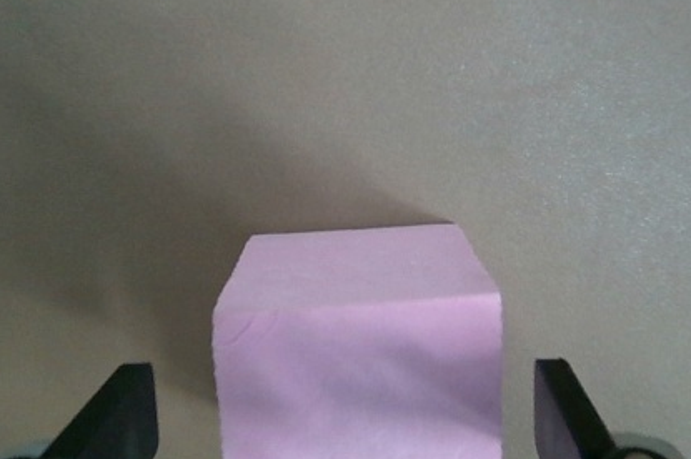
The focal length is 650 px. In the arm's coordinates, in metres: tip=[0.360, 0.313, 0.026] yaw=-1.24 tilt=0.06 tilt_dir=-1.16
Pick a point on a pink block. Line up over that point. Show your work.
Pink block: at (358, 398)
Where the gripper would land: (345, 369)
Error right in the picture ≈ 0.003 m
Error up in the picture ≈ 0.008 m, after correcting for the viewing angle (in raw pixels, the point is below the landing spot)
Picture right, in the arm's axes = (cos(yaw), sin(yaw)) = (cos(-1.24), sin(-1.24)) = (0.325, -0.946)
Picture up, in the arm's axes = (-sin(yaw), cos(yaw)) = (0.946, 0.325)
Move = error right × picture right + error up × picture up = 0.003 × (0.325, -0.946) + 0.008 × (0.946, 0.325) = (0.009, 0.000) m
Target = tip + move = (0.360, 0.313) + (0.009, 0.000) = (0.369, 0.313) m
Length of the move = √(0.009² + 0.000²) = 0.009 m
Lined up before the move (within 0.02 m)? 0.009 < 0.02, so yes
